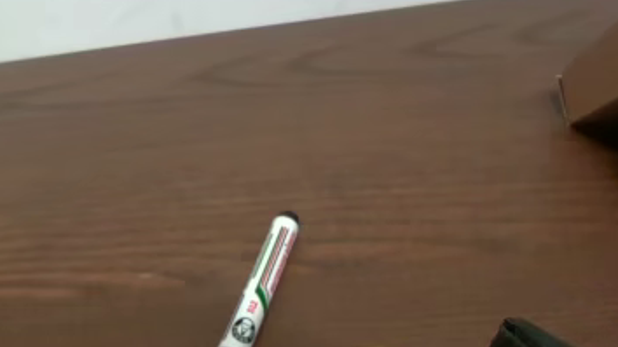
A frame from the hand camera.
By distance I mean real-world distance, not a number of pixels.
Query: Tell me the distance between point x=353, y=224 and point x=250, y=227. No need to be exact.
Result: About 0.06 m
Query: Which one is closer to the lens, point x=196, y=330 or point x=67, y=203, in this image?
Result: Point x=196, y=330
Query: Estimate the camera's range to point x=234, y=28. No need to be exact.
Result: About 0.59 m
